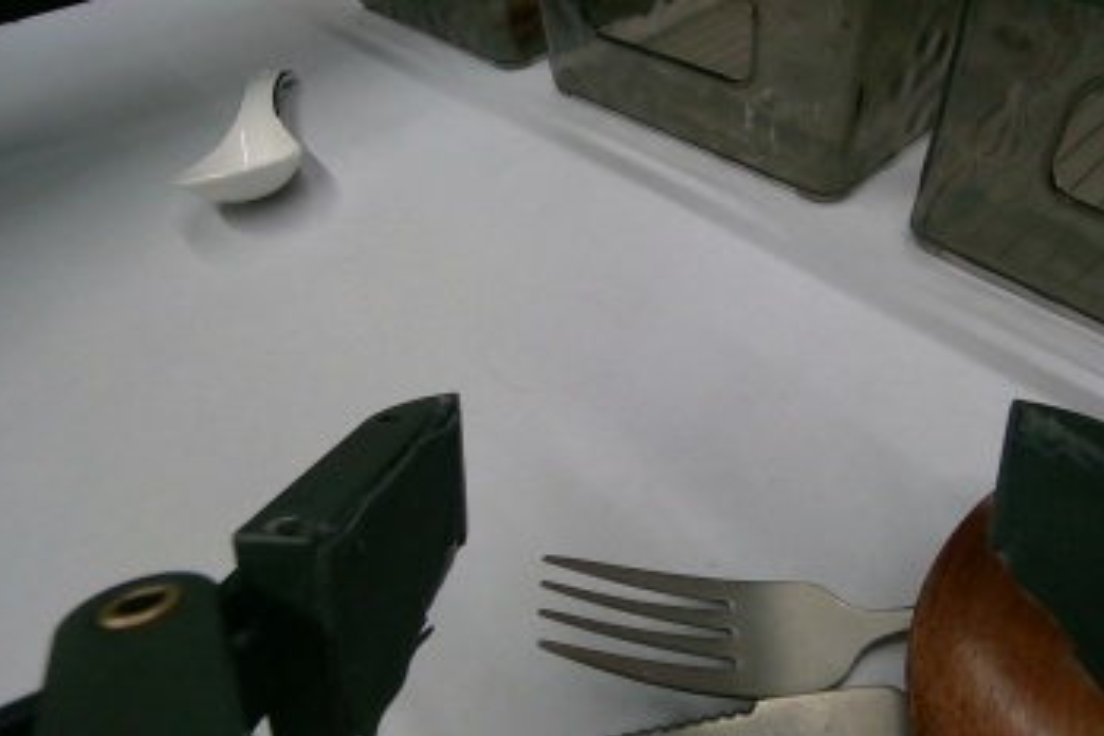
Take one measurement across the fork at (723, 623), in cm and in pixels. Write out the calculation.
Actual size: about 2.2 cm
Edge pixels: (717, 692), (728, 582)
Size in pixels = sqrt((728 - 717)^2 + (692 - 582)^2) = 111 px
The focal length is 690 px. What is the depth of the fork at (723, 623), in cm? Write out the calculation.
Depth = focal length * actual size / size in pixels = 690 * 2.2 / 111 = 13.7 cm
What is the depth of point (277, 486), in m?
0.17
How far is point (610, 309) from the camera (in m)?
0.20
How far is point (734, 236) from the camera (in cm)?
22.3
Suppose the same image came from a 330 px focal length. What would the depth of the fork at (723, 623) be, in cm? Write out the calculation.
Depth = focal length * actual size / size in pixels = 330 * 2.2 / 111 = 6.5 cm
